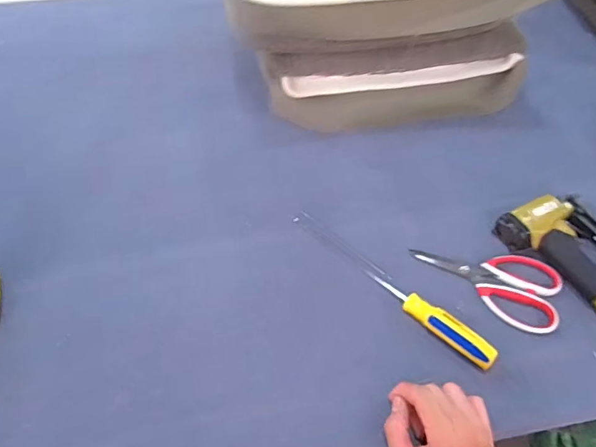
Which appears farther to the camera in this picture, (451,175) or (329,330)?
(451,175)

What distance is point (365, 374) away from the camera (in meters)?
0.555

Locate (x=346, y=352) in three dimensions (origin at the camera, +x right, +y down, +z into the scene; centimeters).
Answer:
(5.7, 14.8, 56.6)

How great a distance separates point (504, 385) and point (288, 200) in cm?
34.6

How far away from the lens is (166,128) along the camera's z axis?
0.744m

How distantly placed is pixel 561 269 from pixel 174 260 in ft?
1.611

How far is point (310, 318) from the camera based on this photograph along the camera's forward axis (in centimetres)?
58.7

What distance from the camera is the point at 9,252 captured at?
0.612 m

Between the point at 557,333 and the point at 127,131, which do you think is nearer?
the point at 557,333

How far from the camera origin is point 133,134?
72.8 cm

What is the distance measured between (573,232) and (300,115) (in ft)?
1.375

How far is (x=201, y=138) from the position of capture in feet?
2.405

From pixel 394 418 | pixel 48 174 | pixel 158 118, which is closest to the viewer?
pixel 394 418

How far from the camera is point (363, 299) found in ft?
1.955

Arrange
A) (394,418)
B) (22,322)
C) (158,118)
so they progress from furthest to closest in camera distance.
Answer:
1. (158,118)
2. (22,322)
3. (394,418)

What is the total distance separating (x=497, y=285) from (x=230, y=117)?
0.472 meters

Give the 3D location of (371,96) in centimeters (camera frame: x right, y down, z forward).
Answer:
(12.2, -21.2, 76.9)

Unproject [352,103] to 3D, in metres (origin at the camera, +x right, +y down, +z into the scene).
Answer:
(0.089, -0.198, 0.759)

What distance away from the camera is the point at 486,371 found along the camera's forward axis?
0.541 m

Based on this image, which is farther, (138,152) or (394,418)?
(138,152)

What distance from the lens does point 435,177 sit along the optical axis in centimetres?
70.9

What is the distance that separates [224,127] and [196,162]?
8.7 centimetres

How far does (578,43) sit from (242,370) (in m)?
0.848
